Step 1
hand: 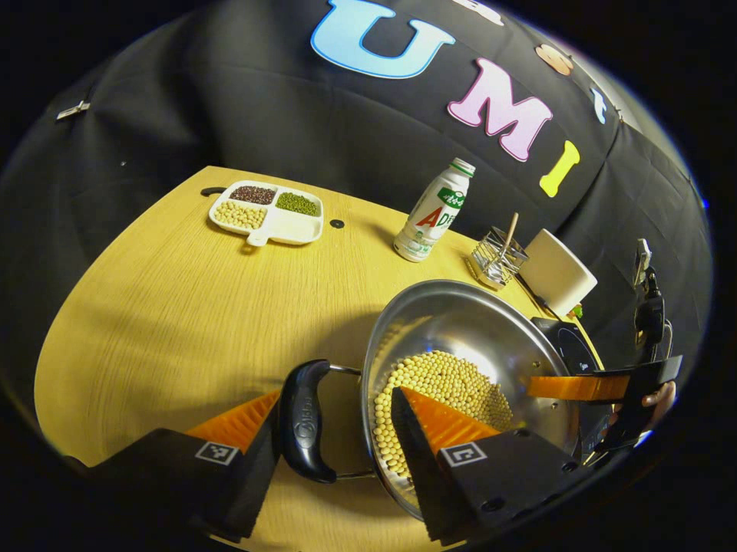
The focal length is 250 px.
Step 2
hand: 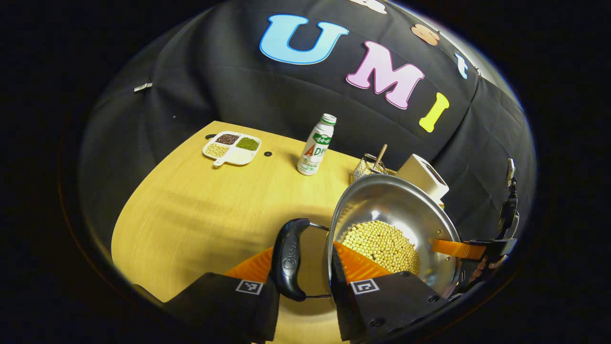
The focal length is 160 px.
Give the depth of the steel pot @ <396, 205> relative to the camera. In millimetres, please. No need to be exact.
236 millimetres, roughly.
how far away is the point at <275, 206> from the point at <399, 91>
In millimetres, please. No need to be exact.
roughly 760 millimetres
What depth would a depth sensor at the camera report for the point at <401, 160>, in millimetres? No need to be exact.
Estimated at 828 millimetres.
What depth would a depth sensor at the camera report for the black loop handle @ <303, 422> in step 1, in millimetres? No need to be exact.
87 millimetres from the camera.
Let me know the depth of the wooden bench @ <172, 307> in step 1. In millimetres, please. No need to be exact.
162 millimetres, roughly.
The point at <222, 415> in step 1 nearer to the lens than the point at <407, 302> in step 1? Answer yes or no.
Yes
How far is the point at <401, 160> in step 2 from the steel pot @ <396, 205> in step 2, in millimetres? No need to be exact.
roughly 758 millimetres
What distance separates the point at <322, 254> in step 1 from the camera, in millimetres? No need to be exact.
It's about 320 millimetres away.
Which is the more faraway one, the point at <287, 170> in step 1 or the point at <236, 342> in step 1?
The point at <287, 170> in step 1, I'd say.
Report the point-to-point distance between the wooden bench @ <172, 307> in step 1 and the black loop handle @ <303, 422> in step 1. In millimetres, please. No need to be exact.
I'd say 167 millimetres.
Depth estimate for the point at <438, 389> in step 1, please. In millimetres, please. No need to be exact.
Roughly 213 millimetres from the viewpoint.
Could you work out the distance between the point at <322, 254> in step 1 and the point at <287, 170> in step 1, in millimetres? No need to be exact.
Looks like 334 millimetres.
